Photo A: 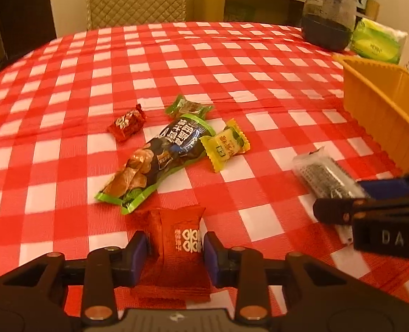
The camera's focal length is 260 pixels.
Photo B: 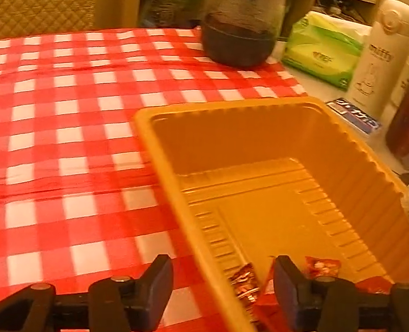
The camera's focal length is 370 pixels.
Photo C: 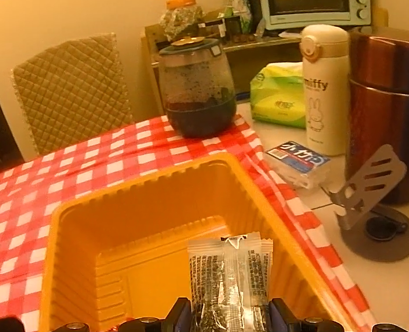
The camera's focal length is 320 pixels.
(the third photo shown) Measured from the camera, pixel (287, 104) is 54.3 cm away.
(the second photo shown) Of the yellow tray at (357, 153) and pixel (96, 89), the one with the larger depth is pixel (96, 89).
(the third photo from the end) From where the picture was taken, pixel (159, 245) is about 13.5 cm away.
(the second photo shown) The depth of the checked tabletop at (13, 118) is 38.5 cm.
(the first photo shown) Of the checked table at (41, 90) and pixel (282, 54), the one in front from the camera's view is the checked table at (41, 90).
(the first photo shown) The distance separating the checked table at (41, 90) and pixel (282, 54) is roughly 39.7 cm.
